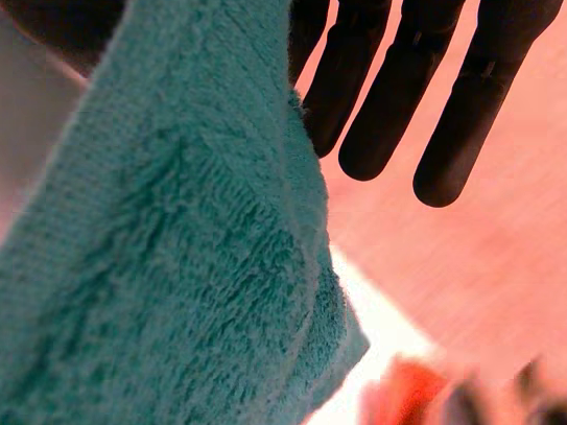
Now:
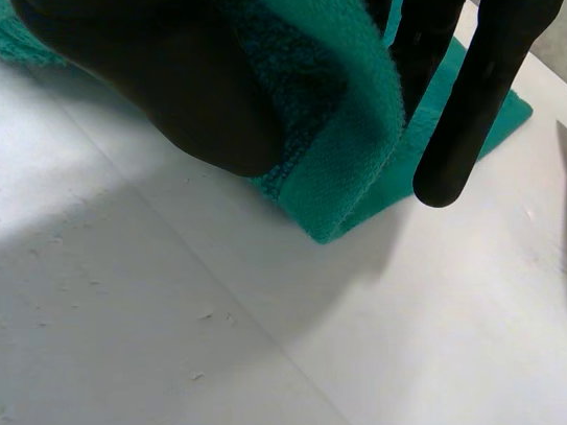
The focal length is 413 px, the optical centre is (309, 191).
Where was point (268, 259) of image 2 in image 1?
out of view
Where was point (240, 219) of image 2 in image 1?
out of view
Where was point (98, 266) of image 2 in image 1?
out of view
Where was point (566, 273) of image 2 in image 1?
out of view
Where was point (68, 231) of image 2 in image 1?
out of view
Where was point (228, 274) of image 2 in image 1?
out of view
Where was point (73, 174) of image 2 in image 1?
out of view
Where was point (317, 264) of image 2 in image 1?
out of view
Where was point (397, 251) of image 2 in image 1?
out of view
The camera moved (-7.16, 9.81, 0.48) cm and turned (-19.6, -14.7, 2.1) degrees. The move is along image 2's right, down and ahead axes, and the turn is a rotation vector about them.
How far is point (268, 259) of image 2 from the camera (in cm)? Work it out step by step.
Same point in image 1: out of view, so can't triangulate
Estimated depth ~ 13.2 cm
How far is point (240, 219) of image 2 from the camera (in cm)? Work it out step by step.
Same point in image 1: out of view, so can't triangulate
Estimated depth ~ 13.5 cm
